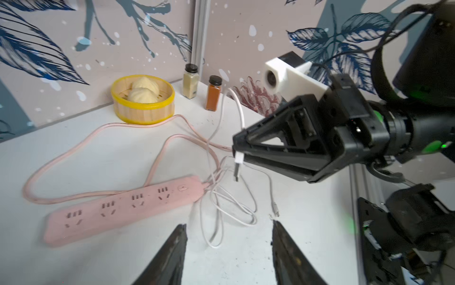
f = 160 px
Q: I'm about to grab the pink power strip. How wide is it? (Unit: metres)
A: 0.049 m
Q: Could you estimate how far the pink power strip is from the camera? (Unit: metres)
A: 0.235 m
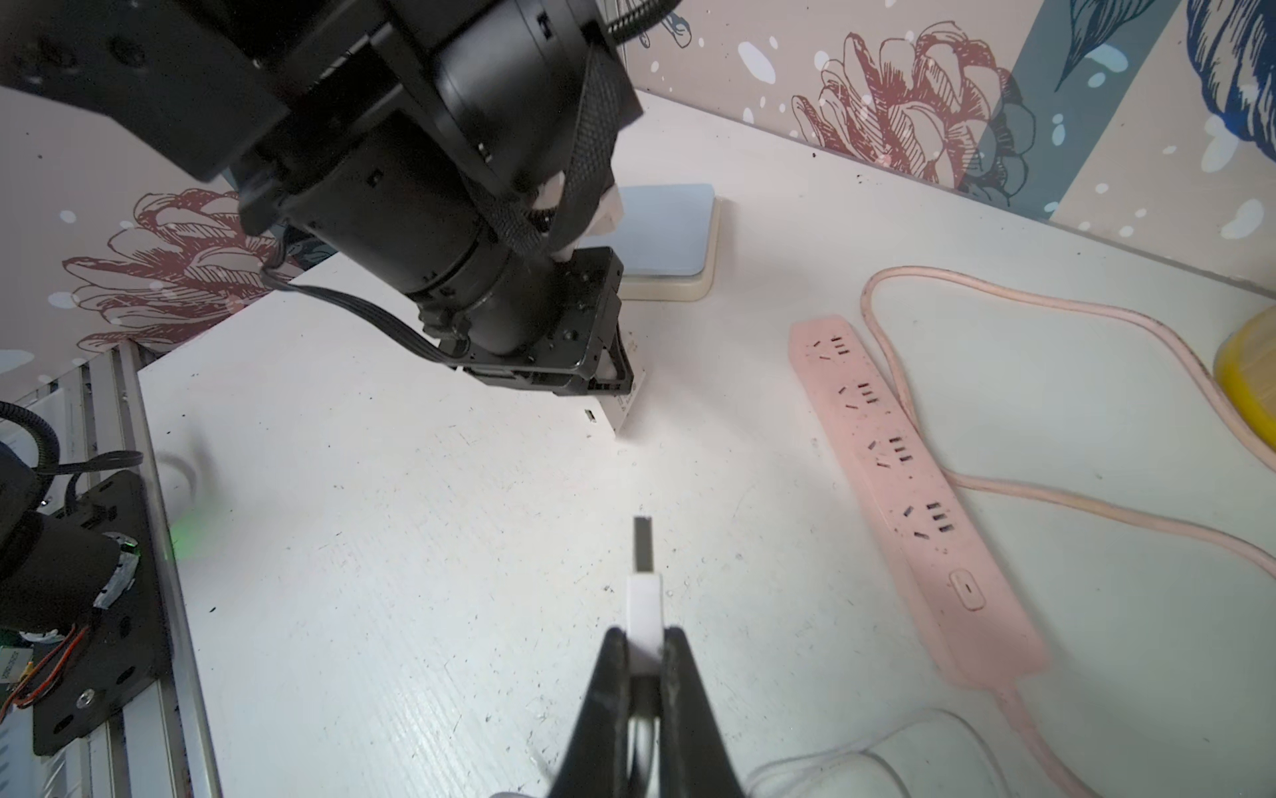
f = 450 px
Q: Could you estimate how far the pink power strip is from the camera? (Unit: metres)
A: 0.220 m
